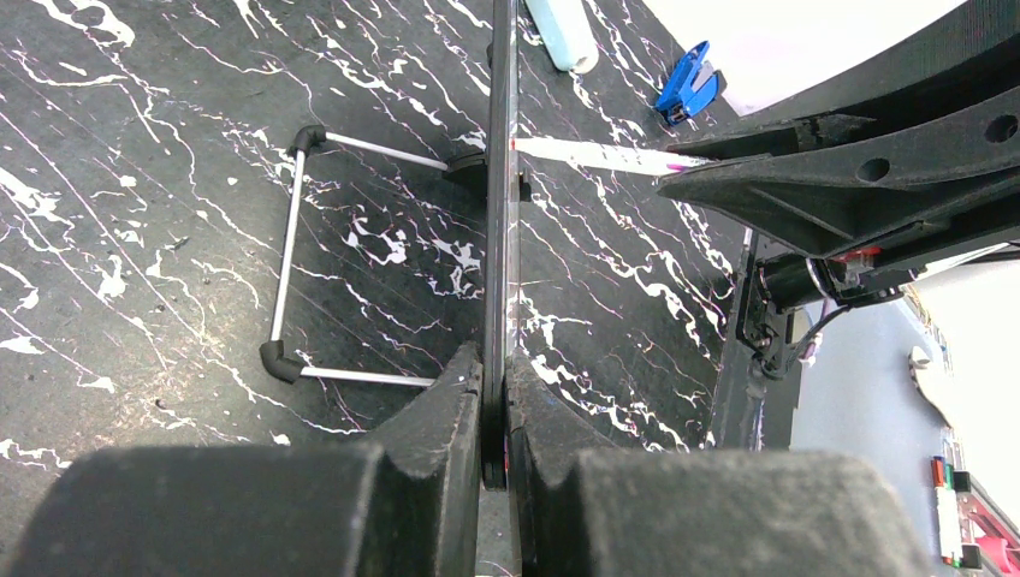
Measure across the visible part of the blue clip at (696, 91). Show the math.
Actual size ~ 5.6 cm
Opposite edges: (675, 70), (709, 104)
Apparent size = sqrt((709 - 675)**2 + (104 - 70)**2) = 48 px
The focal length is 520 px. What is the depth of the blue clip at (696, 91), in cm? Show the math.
Distance from the camera = focal length * actual size / apparent size = 520 * 5.6 / 48 = 60.7 cm
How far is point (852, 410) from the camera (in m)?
0.645
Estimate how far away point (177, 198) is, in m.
0.269
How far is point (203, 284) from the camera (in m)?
0.265
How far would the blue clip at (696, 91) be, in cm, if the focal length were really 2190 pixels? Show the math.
Distance from the camera = focal length * actual size / apparent size = 2190 * 5.6 / 48 = 255.5 cm
